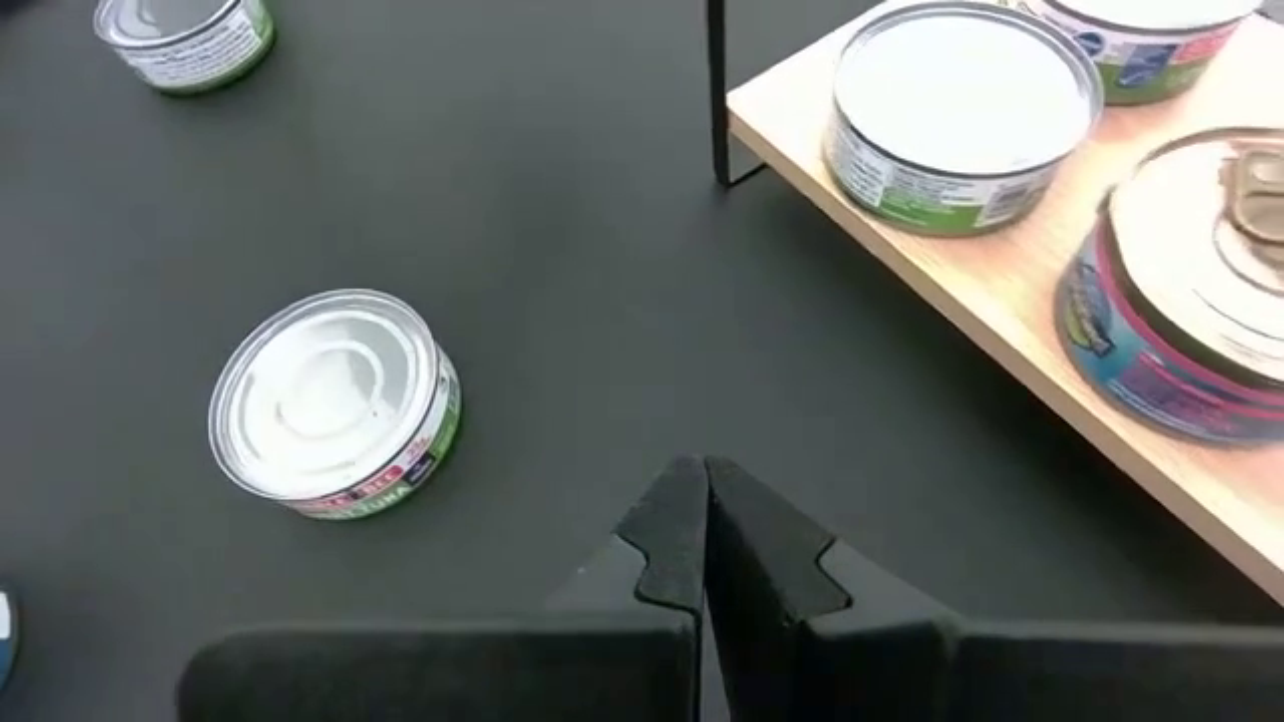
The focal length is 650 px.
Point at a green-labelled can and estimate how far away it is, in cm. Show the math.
Location: (338, 404)
Edges: (233, 479), (435, 341)
Size in the image = √((435 − 233)² + (479 − 341)²) = 245 px
True size ≈ 8.3 cm
Distance from the camera = focal length × true size / size in the image = 650 × 8.3 / 245 = 22.0 cm
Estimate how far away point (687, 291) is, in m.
0.283
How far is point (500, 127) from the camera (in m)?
0.343
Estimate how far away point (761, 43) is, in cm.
35.6
